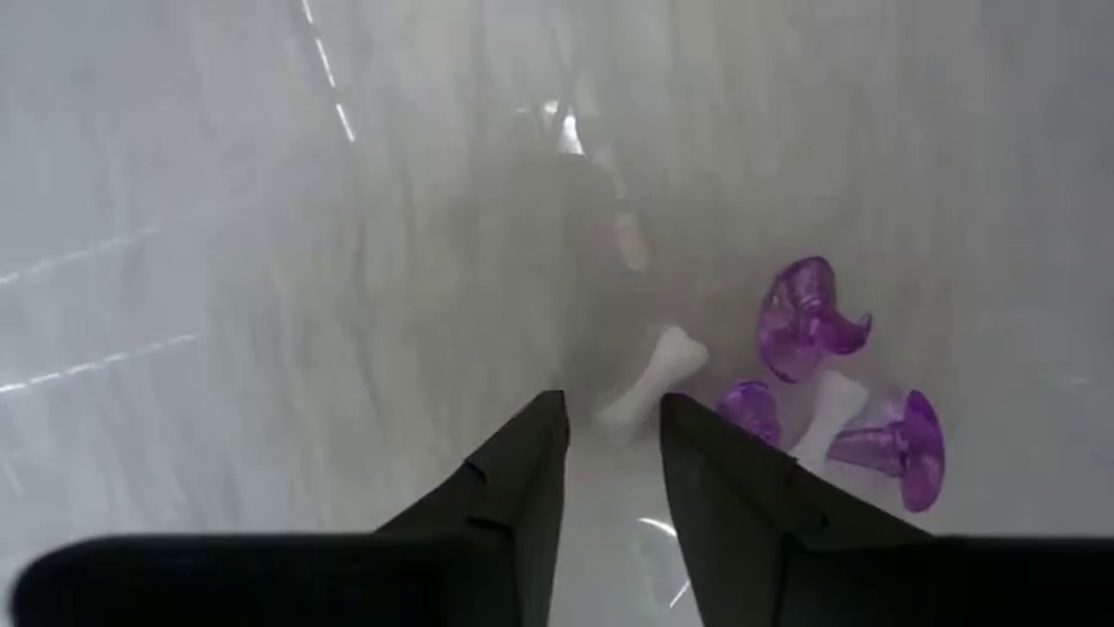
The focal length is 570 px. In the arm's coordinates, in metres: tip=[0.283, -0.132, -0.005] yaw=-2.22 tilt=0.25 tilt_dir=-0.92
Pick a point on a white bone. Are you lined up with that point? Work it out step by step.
White bone: pixel (653, 378)
Spot straight below the gripper: (614, 417)
Gap right in the picture ≈ 0.007 m
Gap up in the picture ≈ 0.008 m
Picture right, in the arm's axes = (cos(yaw), sin(yaw)) = (cos(-2.22), sin(-2.22)) = (-0.605, -0.797)
Picture up, in the arm's axes = (-sin(yaw), cos(yaw)) = (0.797, -0.605)
Move = gap right · picture right + gap up · picture up = 0.007 · (-0.605, -0.797) + 0.008 · (0.797, -0.605) = (0.002, -0.010) m
Target = tip + move = (0.283, -0.132) + (0.002, -0.010) = (0.285, -0.142) m
Distance to move = √(0.002² + (-0.010)²) = 0.010 m
Lined up (within 0.02 m)? 0.010 < 0.02, so yes
